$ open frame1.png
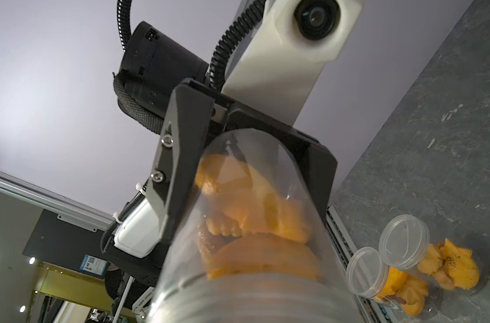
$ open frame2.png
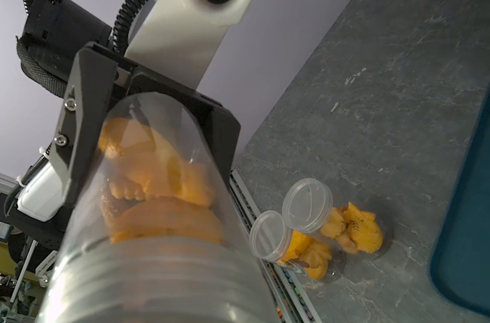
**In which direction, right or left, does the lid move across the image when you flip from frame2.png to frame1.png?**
Right

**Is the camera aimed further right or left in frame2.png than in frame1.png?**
Right

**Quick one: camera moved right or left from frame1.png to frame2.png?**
Right

